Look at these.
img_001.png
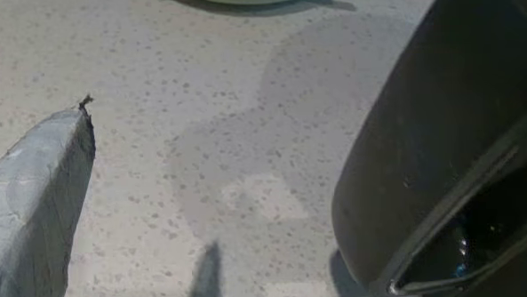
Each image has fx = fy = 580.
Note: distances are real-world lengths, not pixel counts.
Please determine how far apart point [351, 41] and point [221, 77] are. Straight line: 9.2cm.
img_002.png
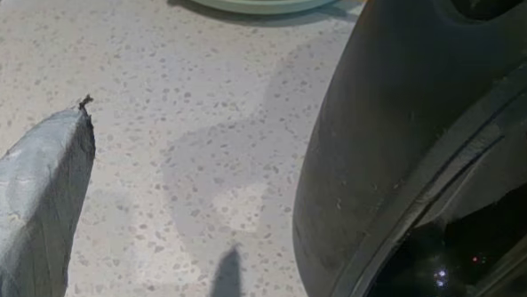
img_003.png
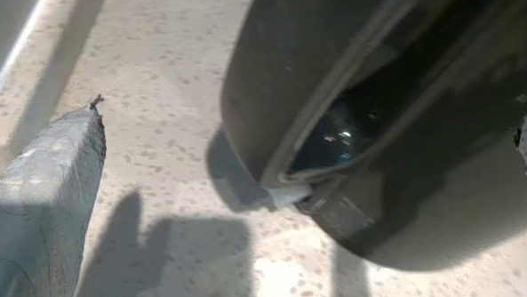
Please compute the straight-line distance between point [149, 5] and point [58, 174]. Just about 24.7cm.
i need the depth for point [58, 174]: 10.2cm, roughly.
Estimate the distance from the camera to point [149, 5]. Depth: 33.1cm.
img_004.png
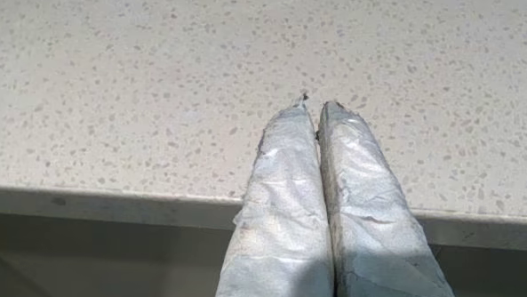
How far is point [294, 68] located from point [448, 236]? Around 12.9cm, point to point.
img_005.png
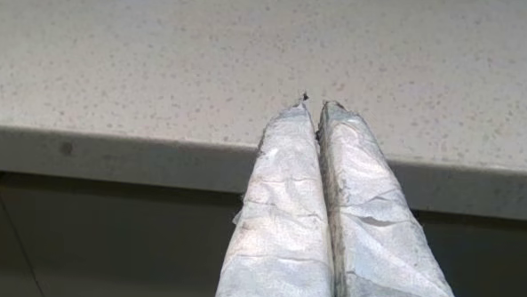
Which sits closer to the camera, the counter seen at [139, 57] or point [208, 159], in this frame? Point [208, 159] is the nearer one.
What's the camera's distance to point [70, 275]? 46.4cm from the camera.
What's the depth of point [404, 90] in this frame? It's 37.8cm away.
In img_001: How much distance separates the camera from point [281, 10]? Approximately 40.1cm.
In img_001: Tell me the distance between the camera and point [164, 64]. Point [164, 64] sits about 36.9cm away.
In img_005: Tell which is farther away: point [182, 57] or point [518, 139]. My answer is point [182, 57].
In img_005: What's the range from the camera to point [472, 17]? 45.1cm from the camera.
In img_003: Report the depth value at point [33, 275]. That's 8.7cm.
